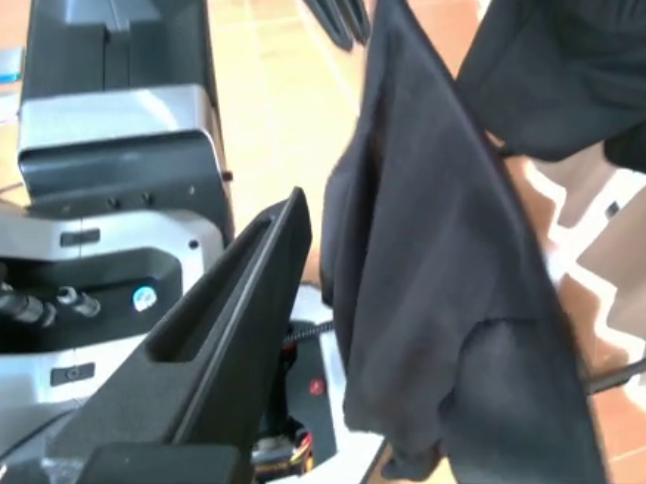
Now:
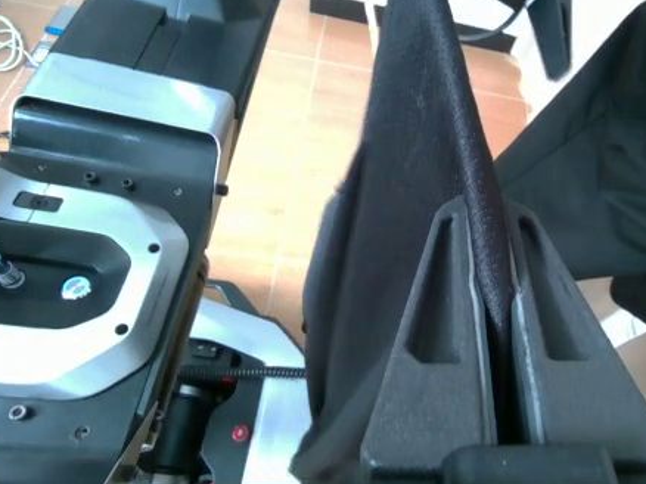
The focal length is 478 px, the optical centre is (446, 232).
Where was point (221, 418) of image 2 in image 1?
[295, 379]
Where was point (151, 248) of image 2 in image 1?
[191, 245]
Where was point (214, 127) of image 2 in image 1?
[199, 121]
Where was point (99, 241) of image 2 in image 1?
[146, 253]
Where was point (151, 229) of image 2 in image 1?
[184, 229]
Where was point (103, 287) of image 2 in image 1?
[166, 289]
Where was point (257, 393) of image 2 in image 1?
[318, 349]
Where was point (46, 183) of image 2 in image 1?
[79, 219]
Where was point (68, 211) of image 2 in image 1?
[108, 237]
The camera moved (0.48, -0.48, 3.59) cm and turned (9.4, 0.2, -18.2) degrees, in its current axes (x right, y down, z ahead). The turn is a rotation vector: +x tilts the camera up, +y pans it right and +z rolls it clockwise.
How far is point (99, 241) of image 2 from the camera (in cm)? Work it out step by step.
Same point in image 1: (146, 253)
Lens distortion: small
With the camera's turn undone = (146, 253) rotated by (-9.4, -0.2, 18.2) degrees = (139, 235)
Shift in x = 139 - 99 = 40 px
Pixels from centre = 139 - 446 = -307 px
Depth = (focal length * move right - pixels from centre * move ahead) / shift = (478 * 0.48 - (-307) * 3.59) / 40 = (229.44 - (-1102.13)) / 40 = 1331.57 / 40 = 33.3 cm
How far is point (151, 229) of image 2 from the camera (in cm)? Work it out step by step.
Same point in image 1: (184, 229)
Lens distortion: small
With the camera's turn undone = (184, 229) rotated by (-9.4, -0.2, 18.2) degrees = (184, 224)
Shift in x = 184 - 151 = 33 px
Pixels from centre = 184 - 446 = -262 px
Depth = (focal length * move right - pixels from centre * move ahead) / shift = (478 * 0.48 - (-262) * 3.59) / 33 = (229.44 - (-940.58)) / 33 = 1170.02 / 33 = 35.5 cm
